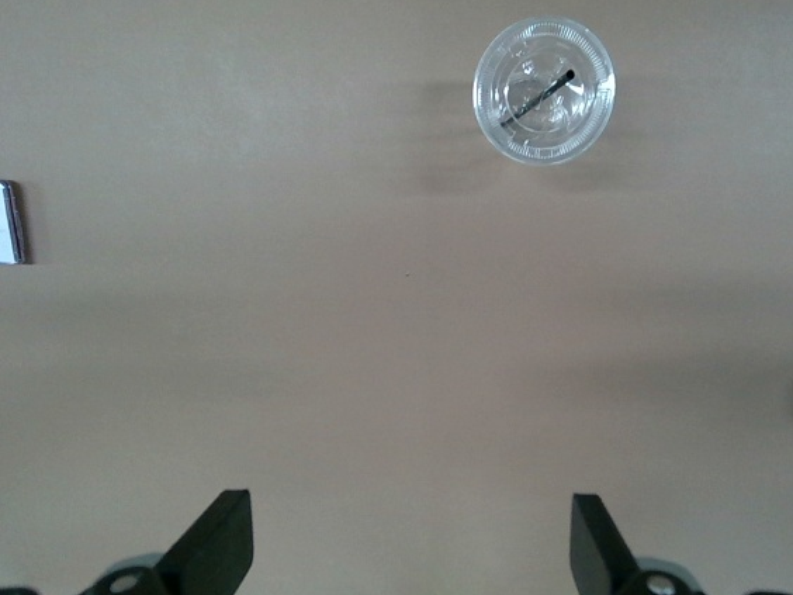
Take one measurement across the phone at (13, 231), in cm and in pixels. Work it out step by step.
Actual size ≈ 8.6 cm
Opposite edges: (13, 182), (13, 265)
Size in pixels = 265 - 182 = 83 px
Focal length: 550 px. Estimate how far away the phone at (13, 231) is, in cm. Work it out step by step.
Depth = focal length * actual size / size in pixels = 550 * 8.6 / 83 = 57.0 cm
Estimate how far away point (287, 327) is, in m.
0.584
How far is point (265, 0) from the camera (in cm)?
50.2
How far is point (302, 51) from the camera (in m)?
0.512
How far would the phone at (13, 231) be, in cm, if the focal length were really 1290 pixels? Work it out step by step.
Depth = focal length * actual size / size in pixels = 1290 * 8.6 / 83 = 133.7 cm
